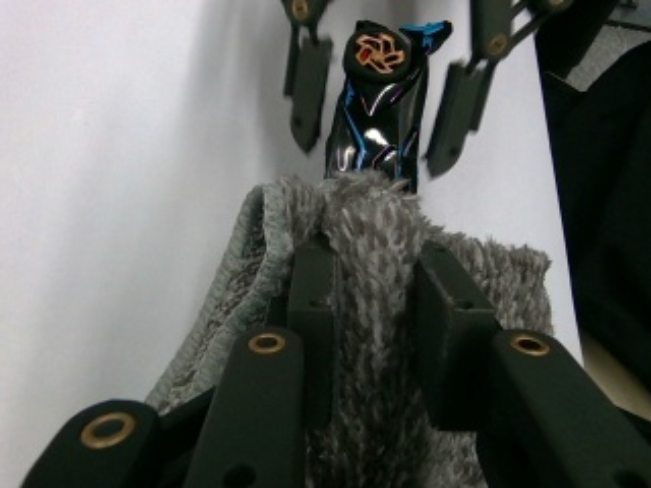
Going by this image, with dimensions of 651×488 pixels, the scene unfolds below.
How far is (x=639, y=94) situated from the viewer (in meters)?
0.347

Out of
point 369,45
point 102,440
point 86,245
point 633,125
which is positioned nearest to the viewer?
point 102,440

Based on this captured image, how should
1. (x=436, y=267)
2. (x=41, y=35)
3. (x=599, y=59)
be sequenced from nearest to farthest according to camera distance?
1. (x=436, y=267)
2. (x=41, y=35)
3. (x=599, y=59)

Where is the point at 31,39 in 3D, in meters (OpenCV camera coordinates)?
(-0.137, -0.095, 0.206)

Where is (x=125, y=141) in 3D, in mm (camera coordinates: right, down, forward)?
(-88, -45, 195)

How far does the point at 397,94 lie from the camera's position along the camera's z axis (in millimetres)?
138

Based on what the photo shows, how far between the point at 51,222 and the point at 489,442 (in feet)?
0.595

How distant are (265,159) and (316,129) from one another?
0.045 meters

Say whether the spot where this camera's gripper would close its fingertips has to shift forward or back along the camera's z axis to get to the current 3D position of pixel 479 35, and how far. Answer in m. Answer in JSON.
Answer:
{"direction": "forward", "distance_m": 0.029}

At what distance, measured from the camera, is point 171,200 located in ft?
0.620

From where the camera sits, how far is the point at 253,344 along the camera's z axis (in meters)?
0.068

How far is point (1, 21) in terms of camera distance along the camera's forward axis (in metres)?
0.207

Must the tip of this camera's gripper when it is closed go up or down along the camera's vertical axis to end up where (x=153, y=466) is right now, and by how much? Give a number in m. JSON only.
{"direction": "down", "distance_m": 0.020}

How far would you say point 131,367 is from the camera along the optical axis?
16.7cm

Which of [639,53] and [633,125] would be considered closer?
[633,125]

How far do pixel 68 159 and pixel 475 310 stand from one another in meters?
0.185

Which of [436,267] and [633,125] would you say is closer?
[436,267]

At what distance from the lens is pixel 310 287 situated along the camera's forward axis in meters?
0.077

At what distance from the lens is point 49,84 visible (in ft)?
0.655

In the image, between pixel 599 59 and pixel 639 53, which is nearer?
pixel 639 53

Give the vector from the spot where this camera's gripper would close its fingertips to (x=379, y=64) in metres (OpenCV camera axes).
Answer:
(0.006, -0.065, 0.027)

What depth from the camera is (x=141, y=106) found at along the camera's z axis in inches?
7.92

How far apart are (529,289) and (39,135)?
0.202m

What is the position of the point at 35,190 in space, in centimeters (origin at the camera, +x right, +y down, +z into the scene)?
(-12.0, -2.2, 18.4)

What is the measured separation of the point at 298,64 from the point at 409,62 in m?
0.038

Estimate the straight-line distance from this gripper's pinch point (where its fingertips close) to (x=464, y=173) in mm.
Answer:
118

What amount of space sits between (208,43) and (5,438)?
0.185 meters
